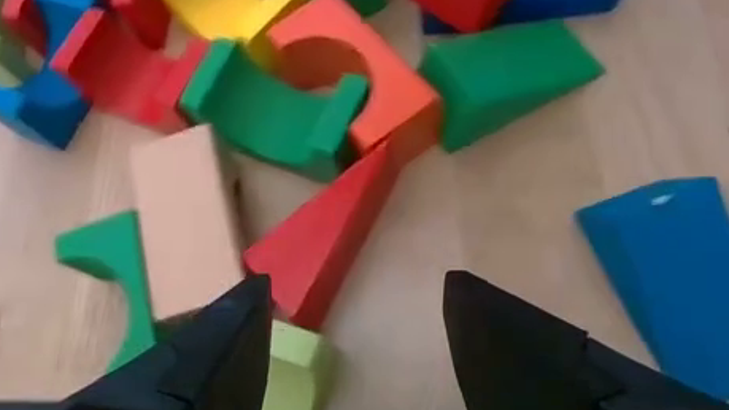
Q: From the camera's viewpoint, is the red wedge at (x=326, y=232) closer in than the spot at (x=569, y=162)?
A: yes
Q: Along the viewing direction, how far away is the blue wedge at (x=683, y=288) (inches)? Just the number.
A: 5.9
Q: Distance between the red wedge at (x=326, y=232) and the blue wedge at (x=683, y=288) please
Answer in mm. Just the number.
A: 100
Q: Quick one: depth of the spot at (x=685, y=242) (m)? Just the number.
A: 0.150
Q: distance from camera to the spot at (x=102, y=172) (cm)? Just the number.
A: 20.0
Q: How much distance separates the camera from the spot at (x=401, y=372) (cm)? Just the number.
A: 16.1
